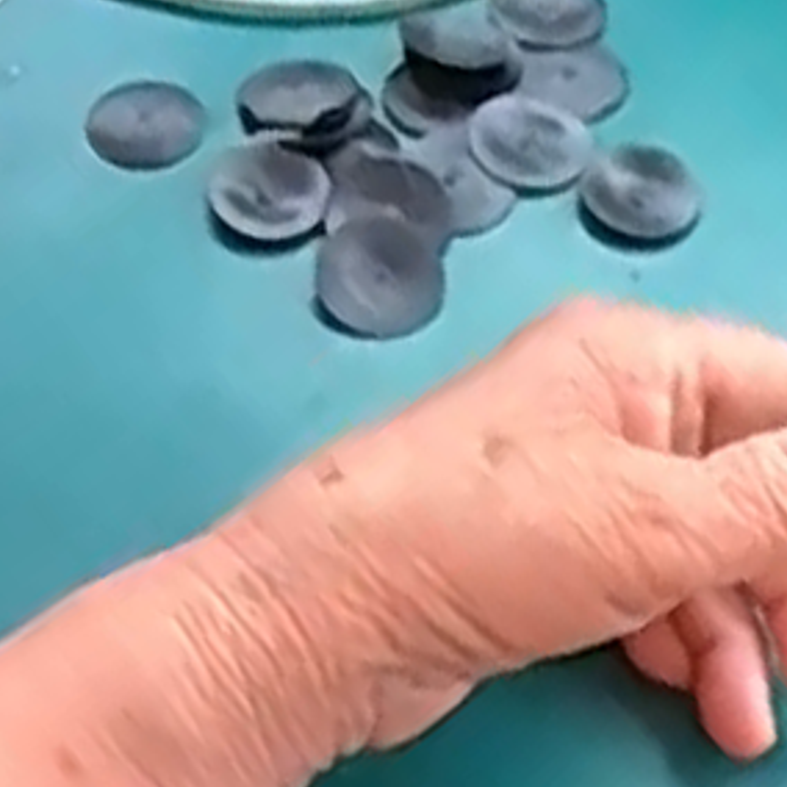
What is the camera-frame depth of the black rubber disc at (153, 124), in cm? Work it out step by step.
Edge pixels: (84, 123), (208, 123)
Physical size across the view ≈ 3.0 cm
Size in pixels = 208 - 84 = 124 px
Focal length ≈ 1970 px
Depth = focal length × physical size / size in pixels = 1970 × 3.0 / 124 = 47.7 cm
